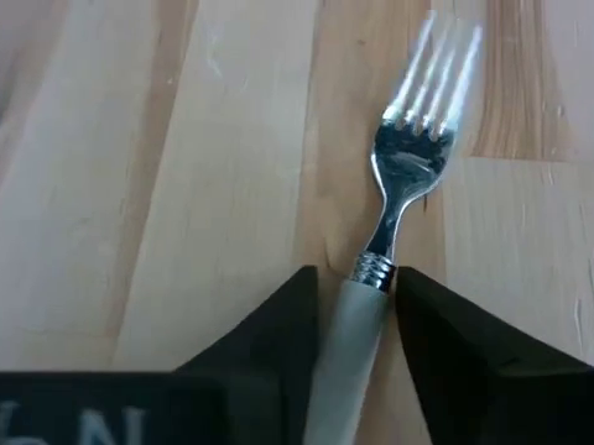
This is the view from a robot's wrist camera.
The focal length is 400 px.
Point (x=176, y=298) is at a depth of 8.8 cm.
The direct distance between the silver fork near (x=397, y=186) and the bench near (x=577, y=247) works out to 4.6 cm.
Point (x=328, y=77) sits 10.7 cm from the camera.
